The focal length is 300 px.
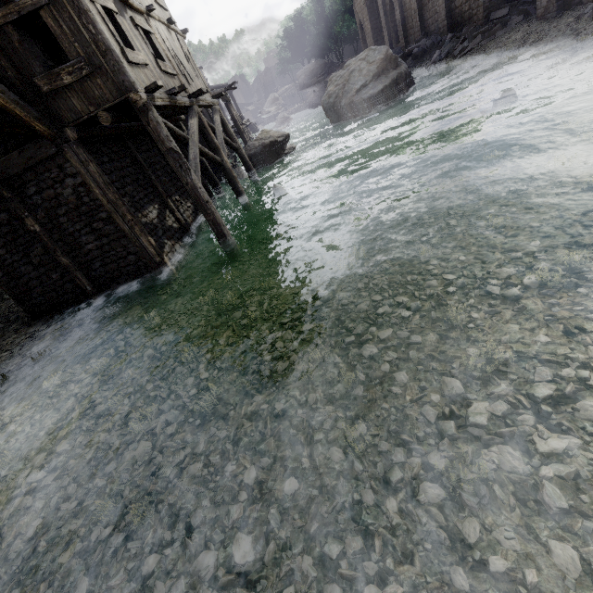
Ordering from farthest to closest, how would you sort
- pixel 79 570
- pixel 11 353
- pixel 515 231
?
1. pixel 11 353
2. pixel 515 231
3. pixel 79 570

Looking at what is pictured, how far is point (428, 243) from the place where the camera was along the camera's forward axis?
19.7ft

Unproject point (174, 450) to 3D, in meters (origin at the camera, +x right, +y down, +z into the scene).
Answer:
(-1.71, 2.17, 4.17)

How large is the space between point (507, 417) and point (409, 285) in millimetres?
2579

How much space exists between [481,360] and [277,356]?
9.59 ft

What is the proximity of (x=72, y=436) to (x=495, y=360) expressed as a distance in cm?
656

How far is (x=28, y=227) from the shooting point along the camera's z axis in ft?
28.5

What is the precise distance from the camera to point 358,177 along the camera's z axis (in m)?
11.3

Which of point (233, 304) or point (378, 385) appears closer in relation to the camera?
point (378, 385)

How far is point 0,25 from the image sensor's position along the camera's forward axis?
654cm

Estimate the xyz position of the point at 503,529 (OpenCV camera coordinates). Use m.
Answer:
(1.65, 1.86, 2.37)

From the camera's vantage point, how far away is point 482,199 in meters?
6.55

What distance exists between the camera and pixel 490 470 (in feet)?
8.86

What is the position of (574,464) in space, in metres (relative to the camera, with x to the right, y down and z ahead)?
(2.37, 1.43, 2.53)

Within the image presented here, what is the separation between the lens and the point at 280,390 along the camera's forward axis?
438 cm

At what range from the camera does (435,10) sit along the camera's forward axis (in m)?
23.4

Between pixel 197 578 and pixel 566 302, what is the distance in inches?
205

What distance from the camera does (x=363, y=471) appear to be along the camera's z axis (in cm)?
310

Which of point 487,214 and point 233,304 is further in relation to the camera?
point 233,304

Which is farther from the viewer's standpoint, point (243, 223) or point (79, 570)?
point (243, 223)

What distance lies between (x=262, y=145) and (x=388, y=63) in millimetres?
10314

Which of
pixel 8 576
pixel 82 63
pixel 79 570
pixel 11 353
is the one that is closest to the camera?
pixel 79 570

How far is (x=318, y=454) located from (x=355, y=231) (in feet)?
18.8
